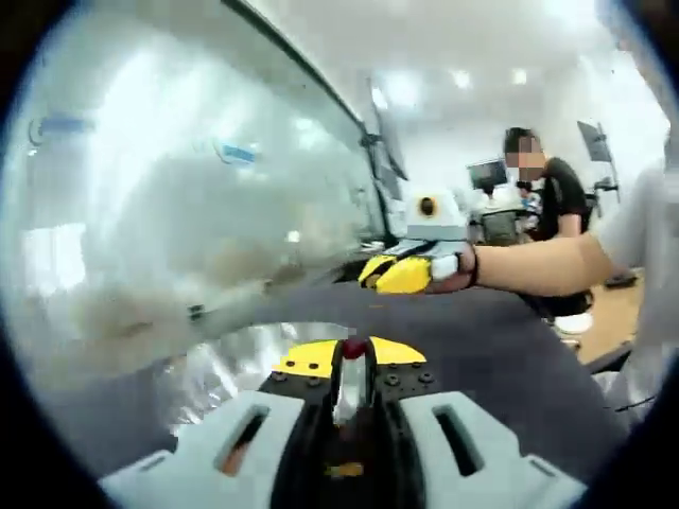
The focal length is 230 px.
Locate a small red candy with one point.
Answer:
(353, 347)

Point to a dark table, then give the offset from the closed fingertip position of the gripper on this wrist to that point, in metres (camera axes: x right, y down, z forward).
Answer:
(509,350), offset (0.230, 0.090, 0.101)

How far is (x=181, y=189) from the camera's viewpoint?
48.7cm

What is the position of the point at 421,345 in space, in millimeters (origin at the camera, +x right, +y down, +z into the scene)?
(124, 157, 328)

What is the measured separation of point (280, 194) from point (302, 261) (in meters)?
0.328

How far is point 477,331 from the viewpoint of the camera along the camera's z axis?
309 mm

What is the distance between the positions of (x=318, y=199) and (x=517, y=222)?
2.292 m

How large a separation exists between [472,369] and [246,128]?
1.001 meters

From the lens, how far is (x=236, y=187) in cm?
69.9

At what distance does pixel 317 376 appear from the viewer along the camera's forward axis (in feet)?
0.247

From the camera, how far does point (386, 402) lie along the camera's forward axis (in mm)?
63

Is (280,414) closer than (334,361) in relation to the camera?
Yes

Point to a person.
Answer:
(547, 191)

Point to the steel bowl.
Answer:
(239, 366)

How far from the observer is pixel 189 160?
50.5cm

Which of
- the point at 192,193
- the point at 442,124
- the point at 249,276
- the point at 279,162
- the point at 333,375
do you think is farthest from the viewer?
the point at 442,124

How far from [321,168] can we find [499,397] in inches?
56.03

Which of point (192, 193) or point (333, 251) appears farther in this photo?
point (333, 251)

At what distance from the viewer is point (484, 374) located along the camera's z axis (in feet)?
0.671

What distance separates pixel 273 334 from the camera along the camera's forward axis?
0.266 metres

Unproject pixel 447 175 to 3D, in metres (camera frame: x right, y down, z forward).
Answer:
(1.641, -1.188, 3.240)

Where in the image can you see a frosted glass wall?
(159,191)
